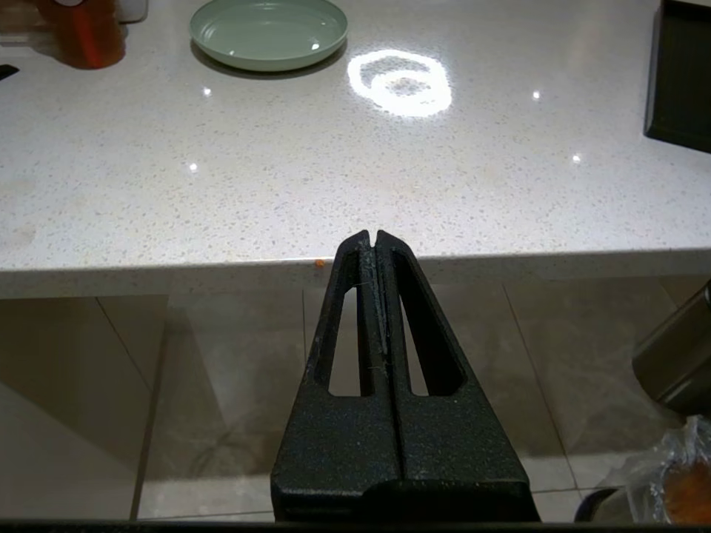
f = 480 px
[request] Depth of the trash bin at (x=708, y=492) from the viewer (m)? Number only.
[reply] 0.886
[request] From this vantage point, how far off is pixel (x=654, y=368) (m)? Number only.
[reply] 1.277
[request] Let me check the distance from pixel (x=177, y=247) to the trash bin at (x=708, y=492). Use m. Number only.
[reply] 1.011
